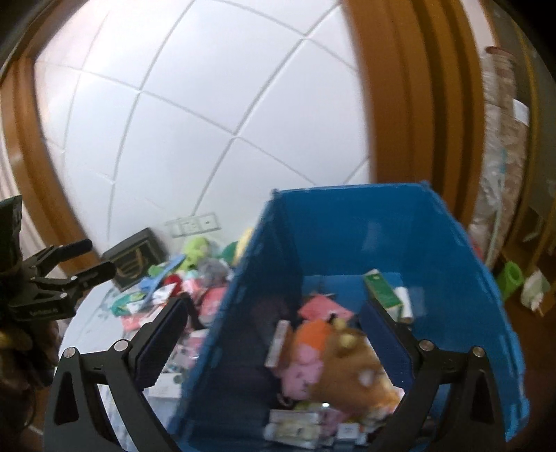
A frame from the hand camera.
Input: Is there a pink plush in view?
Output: Yes
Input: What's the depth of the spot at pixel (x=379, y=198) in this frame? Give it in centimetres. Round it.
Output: Around 49 cm
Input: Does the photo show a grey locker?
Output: No
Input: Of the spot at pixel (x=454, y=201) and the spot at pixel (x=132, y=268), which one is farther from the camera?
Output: The spot at pixel (x=132, y=268)
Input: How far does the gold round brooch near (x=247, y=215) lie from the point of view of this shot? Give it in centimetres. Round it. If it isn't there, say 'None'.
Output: None
